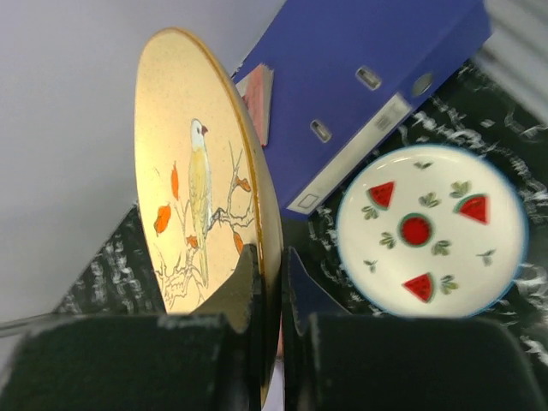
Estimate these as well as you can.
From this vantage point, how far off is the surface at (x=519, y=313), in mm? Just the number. 348
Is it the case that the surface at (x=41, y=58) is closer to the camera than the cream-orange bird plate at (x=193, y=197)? No.
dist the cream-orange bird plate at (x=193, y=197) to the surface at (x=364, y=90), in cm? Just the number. 26.6
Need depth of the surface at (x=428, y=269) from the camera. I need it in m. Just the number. 0.392
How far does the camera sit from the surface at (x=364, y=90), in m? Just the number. 0.380
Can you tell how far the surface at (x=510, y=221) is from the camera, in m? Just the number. 0.343
